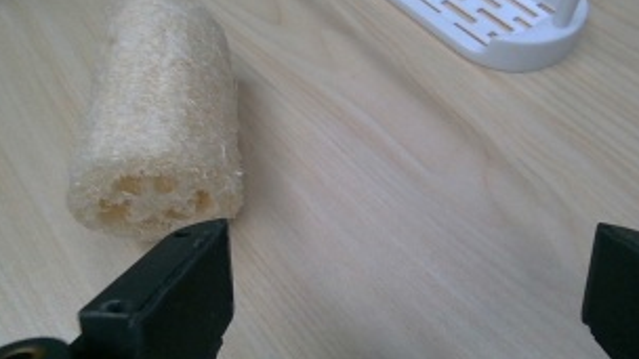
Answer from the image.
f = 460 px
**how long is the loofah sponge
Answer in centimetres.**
~8.6 centimetres

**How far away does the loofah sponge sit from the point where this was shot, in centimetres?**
~12.7 centimetres

